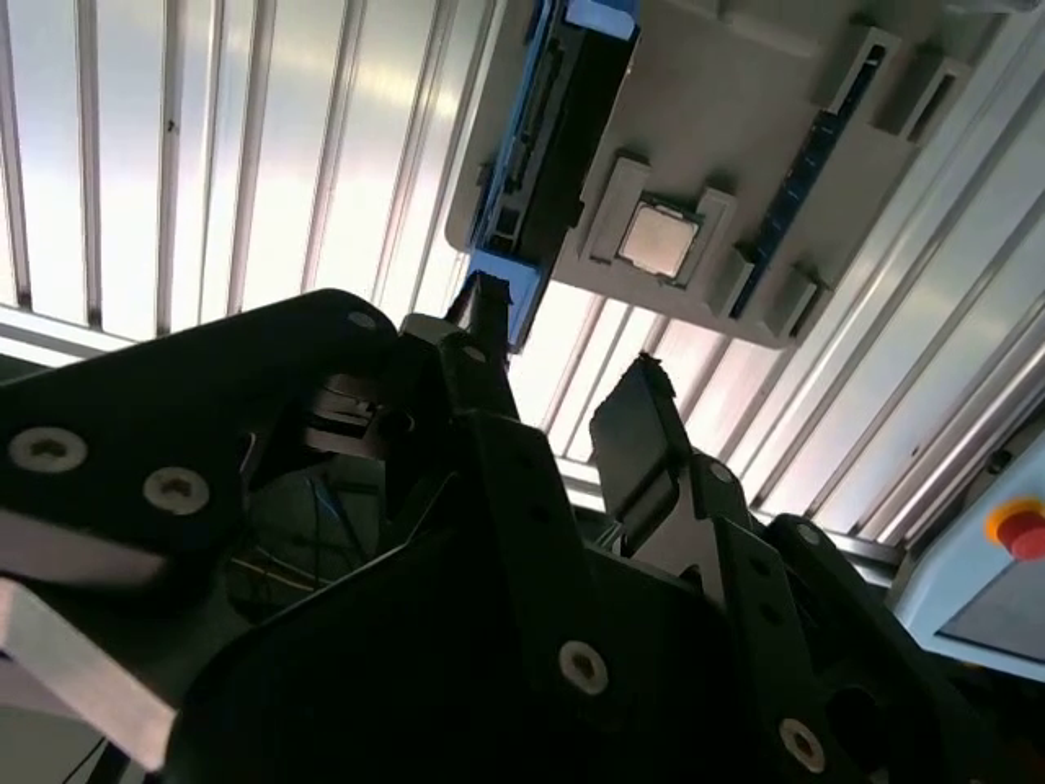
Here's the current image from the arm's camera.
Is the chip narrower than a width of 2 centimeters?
nope
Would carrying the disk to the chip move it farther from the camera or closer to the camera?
farther
